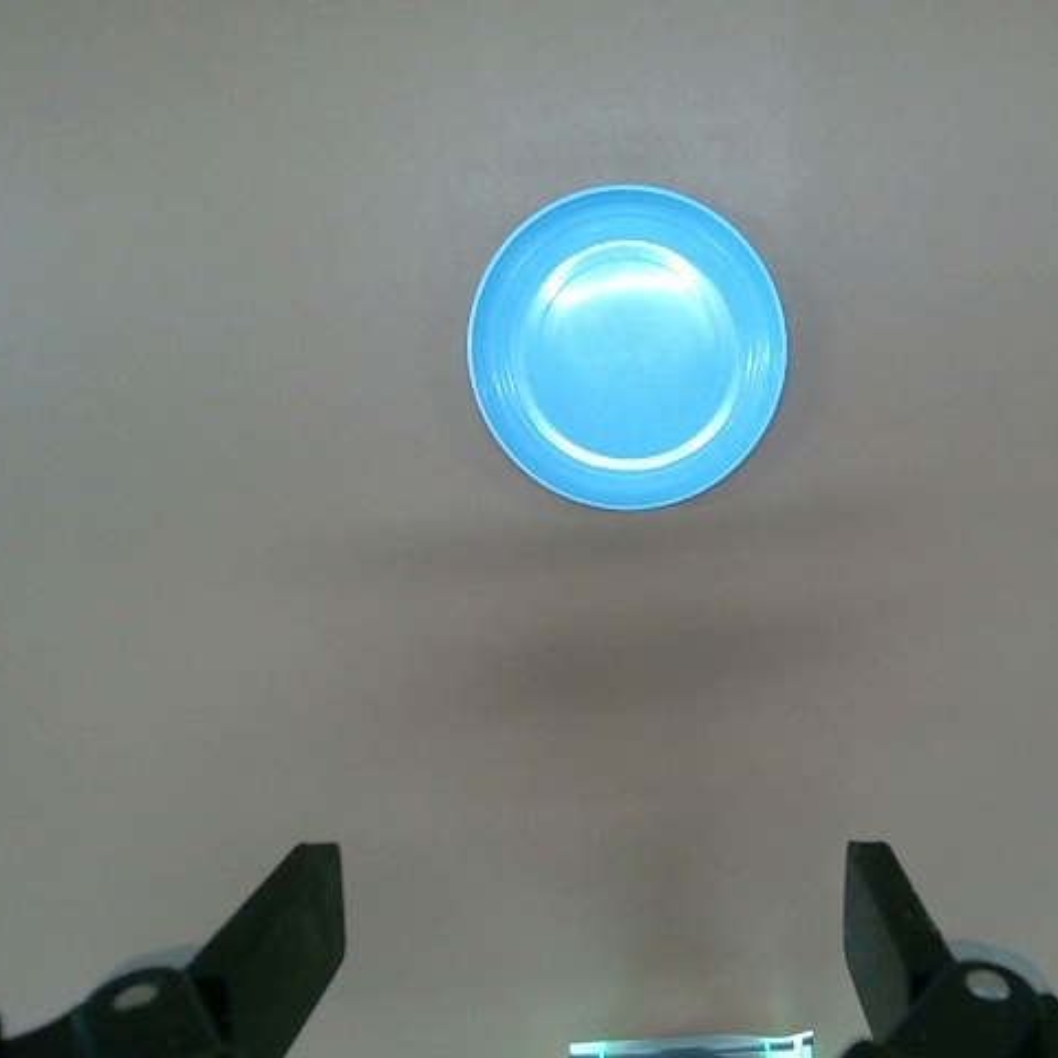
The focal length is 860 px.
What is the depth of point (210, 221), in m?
0.528
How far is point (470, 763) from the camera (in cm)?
60.9
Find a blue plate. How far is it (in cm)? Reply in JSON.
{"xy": [627, 331], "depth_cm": 54.4}
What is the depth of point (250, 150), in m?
0.519
